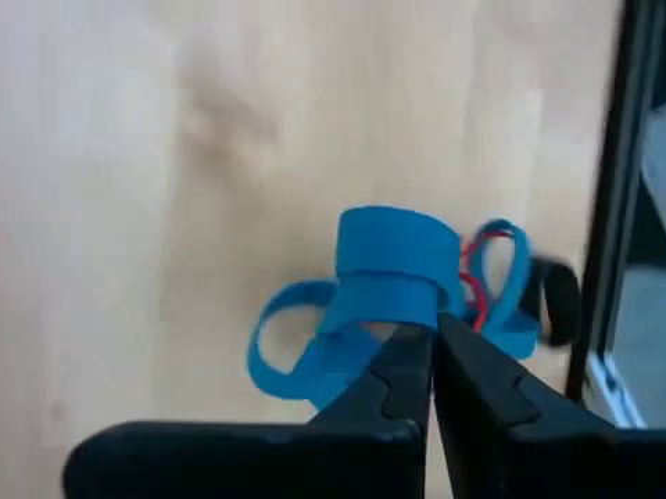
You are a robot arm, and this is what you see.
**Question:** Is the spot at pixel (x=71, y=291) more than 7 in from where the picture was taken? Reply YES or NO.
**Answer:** YES

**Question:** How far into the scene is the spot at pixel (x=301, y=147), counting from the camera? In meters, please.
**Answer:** around 0.223 m

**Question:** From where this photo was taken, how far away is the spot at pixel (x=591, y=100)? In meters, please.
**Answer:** around 0.257 m

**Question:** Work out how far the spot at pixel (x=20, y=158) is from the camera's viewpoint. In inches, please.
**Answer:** around 7.8 in

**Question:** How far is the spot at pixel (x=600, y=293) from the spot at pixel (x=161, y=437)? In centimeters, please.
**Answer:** around 29.6 cm

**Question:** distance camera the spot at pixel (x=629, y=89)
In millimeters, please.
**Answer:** around 255 mm

